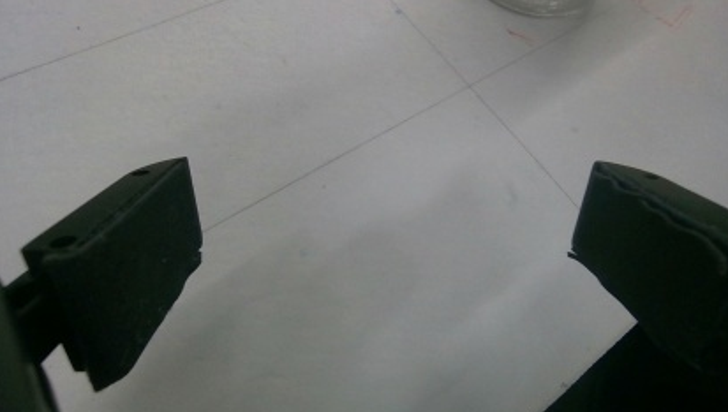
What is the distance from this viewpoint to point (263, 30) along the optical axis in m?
0.16

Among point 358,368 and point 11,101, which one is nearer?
point 358,368

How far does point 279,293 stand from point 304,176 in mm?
41

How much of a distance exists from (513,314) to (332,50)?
123mm

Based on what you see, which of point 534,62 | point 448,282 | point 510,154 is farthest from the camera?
point 534,62

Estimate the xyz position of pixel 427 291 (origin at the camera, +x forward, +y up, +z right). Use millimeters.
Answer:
(124, -28, 21)

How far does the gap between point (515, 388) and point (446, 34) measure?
0.472ft

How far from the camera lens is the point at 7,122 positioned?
13.0 cm

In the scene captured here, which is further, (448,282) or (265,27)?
(265,27)

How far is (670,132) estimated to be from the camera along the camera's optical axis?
0.16m

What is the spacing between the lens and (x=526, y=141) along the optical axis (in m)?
0.15

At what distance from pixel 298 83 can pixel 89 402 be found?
0.12 m

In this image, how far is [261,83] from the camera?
149 mm

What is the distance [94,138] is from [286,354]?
9.9cm

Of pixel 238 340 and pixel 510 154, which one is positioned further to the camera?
pixel 510 154

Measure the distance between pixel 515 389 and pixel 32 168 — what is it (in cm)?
17.0

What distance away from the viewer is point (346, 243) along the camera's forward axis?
5.02 inches

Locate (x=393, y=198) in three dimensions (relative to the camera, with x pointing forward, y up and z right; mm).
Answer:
(136, 3, 11)

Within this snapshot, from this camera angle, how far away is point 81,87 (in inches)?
5.47

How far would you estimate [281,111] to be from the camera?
0.14 metres

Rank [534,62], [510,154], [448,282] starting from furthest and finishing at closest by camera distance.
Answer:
[534,62]
[510,154]
[448,282]

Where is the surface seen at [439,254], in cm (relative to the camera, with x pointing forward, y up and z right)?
(13.0, -1.6, 2.6)

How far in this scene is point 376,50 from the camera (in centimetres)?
16.3
